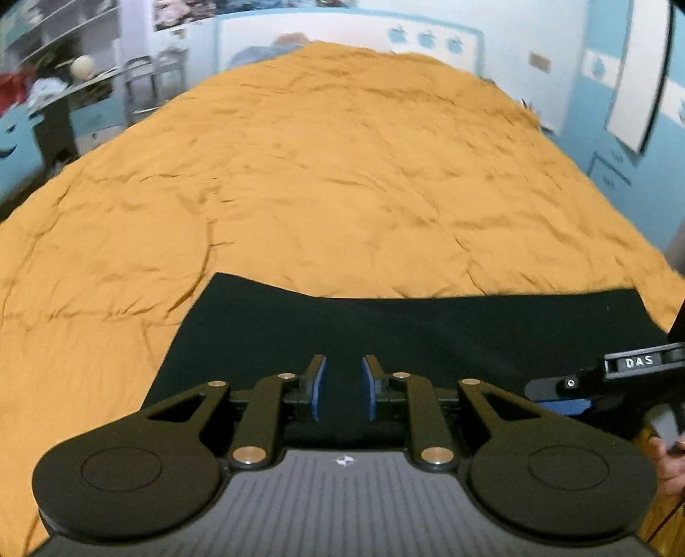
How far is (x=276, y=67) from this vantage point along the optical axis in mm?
1082

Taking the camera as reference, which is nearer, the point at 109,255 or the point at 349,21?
the point at 109,255

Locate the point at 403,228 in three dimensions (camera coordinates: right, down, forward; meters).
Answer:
(0.083, -0.083, 0.442)

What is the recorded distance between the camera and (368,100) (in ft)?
3.325

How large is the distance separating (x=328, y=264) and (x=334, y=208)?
0.128 meters

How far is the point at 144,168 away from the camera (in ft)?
1.750

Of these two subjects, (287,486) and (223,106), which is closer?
(287,486)

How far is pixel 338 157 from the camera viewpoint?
61.7 centimetres

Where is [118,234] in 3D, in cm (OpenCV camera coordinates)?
(-34.6, -7.9, 39.5)

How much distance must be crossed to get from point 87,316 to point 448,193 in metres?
0.581

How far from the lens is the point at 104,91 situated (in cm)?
116.9

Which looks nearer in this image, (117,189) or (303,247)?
(303,247)

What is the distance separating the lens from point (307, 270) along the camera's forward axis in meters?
0.367

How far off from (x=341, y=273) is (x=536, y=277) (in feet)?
0.880

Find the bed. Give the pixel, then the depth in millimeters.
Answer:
(428, 38), 1404 millimeters

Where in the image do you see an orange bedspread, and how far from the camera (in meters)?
(321, 171), 0.561 meters

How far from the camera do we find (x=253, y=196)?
48.7 centimetres

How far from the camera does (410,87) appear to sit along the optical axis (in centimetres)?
111.9

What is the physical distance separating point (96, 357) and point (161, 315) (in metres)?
0.087
